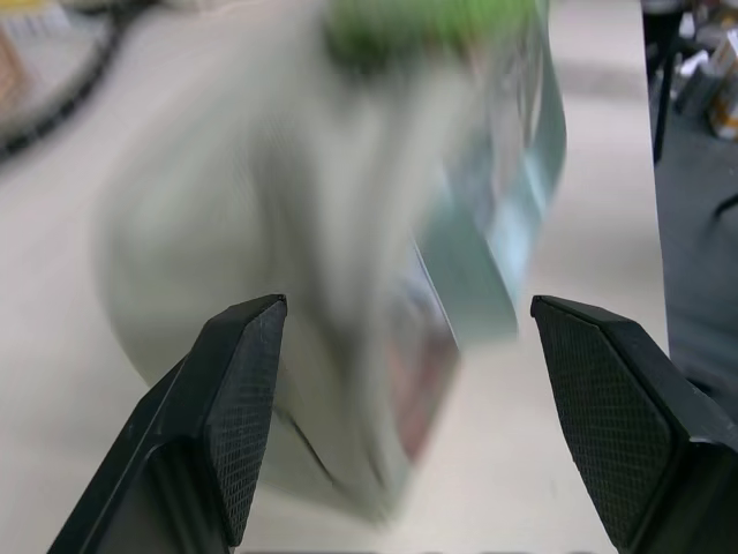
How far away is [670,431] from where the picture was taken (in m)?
0.059

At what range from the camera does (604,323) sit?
7.8cm

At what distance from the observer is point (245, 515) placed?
7.2cm

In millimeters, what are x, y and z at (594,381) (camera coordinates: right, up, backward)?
(39, -17, -77)

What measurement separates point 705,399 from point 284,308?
0.079 metres

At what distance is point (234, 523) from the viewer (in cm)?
6.8

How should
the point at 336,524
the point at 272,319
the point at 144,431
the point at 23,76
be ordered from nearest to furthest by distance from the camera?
the point at 144,431 → the point at 272,319 → the point at 336,524 → the point at 23,76

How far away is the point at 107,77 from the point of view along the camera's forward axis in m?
0.433

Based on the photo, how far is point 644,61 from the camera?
1.610 ft

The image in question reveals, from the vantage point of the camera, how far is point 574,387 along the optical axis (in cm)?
8.5

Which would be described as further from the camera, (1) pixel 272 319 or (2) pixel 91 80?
(2) pixel 91 80

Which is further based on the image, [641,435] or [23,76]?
[23,76]

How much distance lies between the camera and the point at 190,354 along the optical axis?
0.071 m

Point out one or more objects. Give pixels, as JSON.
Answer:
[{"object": "blurred pouch", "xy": [290, 230]}]

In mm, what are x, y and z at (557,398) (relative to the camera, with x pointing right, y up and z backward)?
(40, -24, -94)

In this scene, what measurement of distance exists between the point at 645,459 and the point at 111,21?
625 mm

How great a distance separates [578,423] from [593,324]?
19 mm

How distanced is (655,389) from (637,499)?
17 mm
